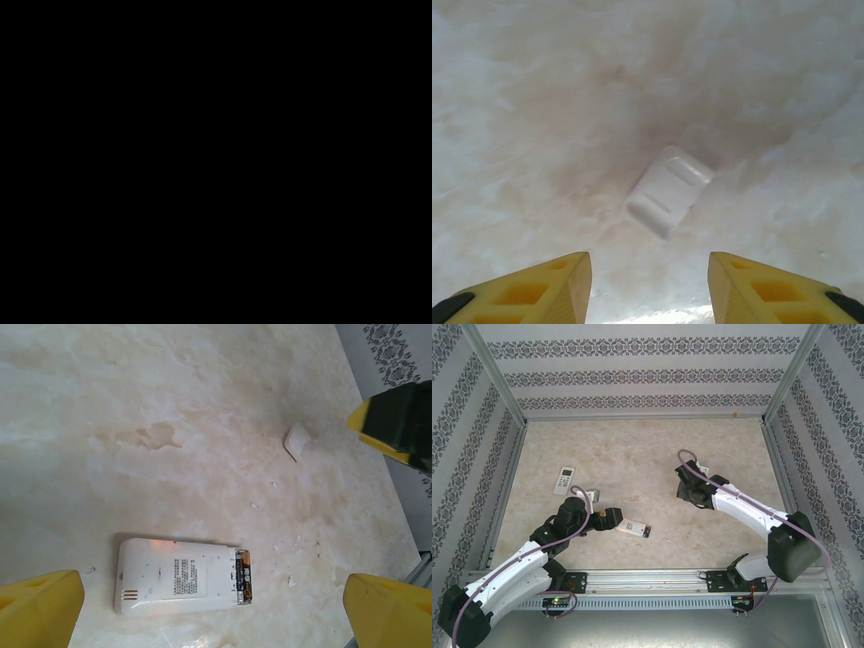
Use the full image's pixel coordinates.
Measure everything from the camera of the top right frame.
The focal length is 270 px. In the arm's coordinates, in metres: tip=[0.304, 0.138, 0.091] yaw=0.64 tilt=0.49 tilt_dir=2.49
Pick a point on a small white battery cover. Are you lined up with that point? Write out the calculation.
Small white battery cover: at (670, 199)
Spot straight below the gripper: (667, 220)
Error right in the image ≈ 0.002 m
Error up in the image ≈ 0.014 m
Image right, in the arm's axes = (cos(yaw), sin(yaw)) = (cos(0.64), sin(0.64)) = (0.802, 0.597)
Image up, in the arm's axes = (-sin(yaw), cos(yaw)) = (-0.597, 0.802)
Move = error right × image right + error up × image up = 0.002 × (0.802, 0.597) + 0.014 × (-0.597, 0.802) = (-0.007, 0.012) m
Target = tip + move = (0.304, 0.138) + (-0.007, 0.012) = (0.297, 0.150) m
Length of the move = √((-0.007)² + 0.012²) = 0.014 m
Lined up (within 0.02 m)? 0.014 < 0.02, so yes
